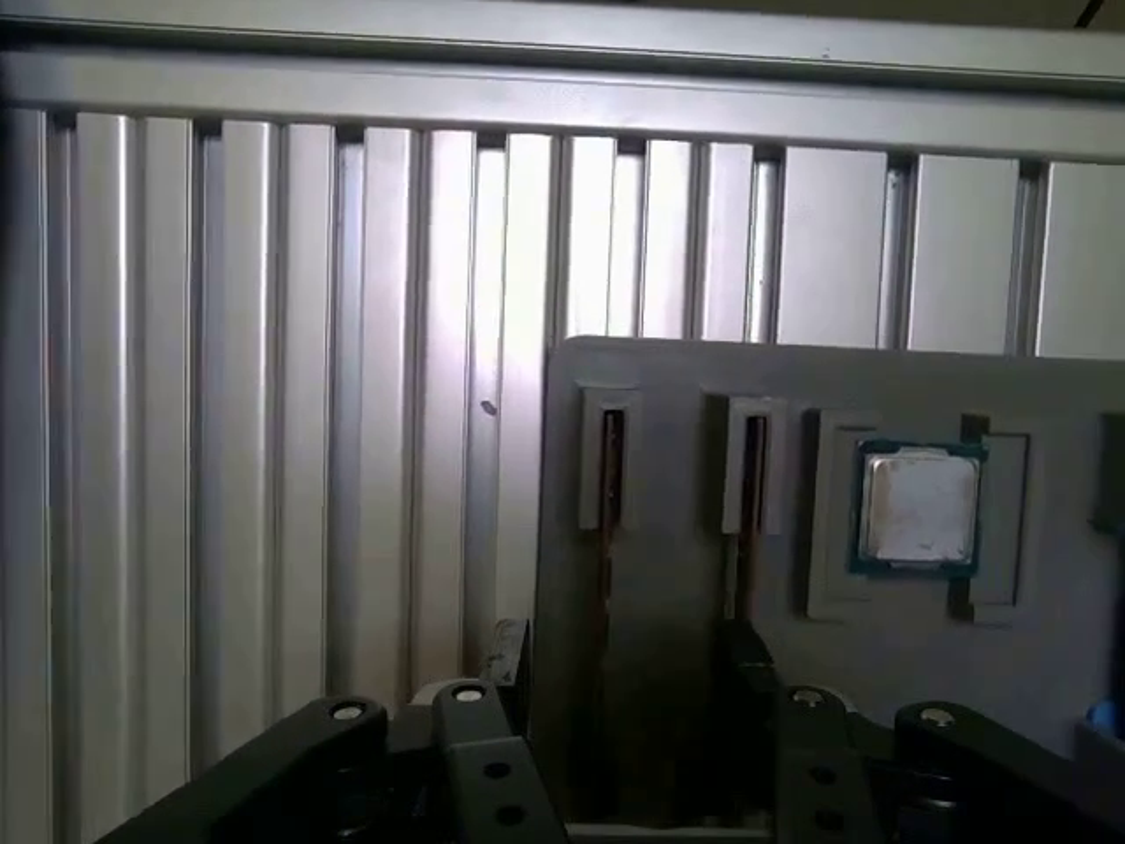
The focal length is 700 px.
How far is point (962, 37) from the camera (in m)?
0.196
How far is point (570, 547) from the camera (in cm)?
19.7
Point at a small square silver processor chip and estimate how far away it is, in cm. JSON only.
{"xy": [920, 491], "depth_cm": 18.6}
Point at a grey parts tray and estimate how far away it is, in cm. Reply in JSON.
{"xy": [1009, 640], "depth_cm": 20.1}
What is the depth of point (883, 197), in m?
0.200
